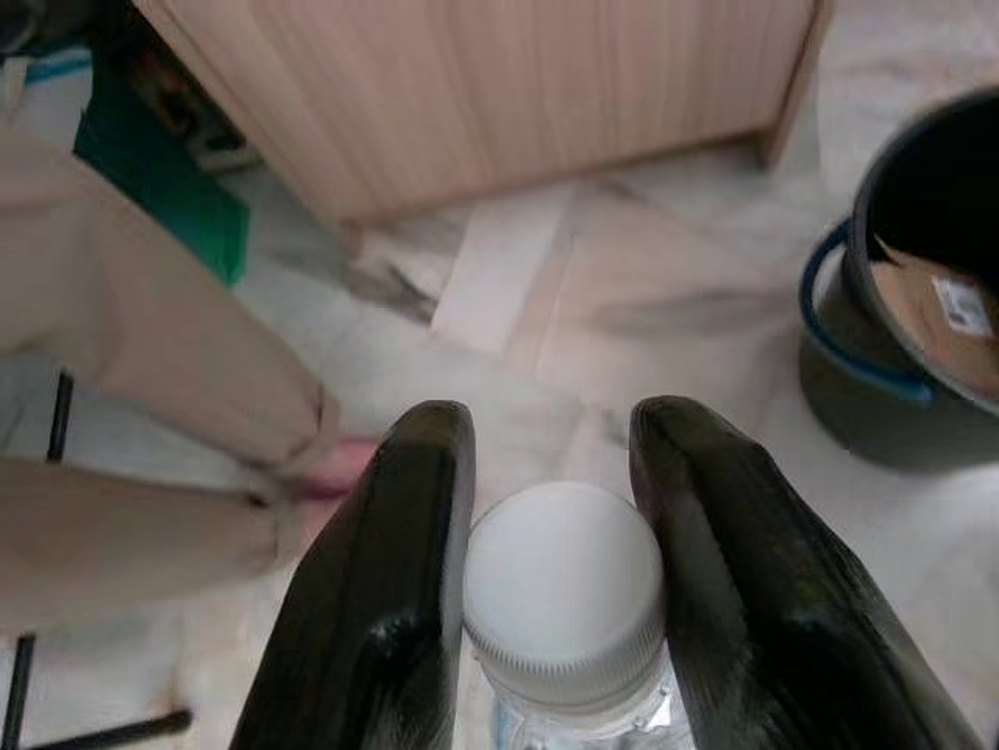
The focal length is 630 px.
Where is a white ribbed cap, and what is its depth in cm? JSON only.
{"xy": [564, 566], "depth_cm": 8.2}
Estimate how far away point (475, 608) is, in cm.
7.9
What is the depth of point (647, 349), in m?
0.791
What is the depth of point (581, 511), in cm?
8.7
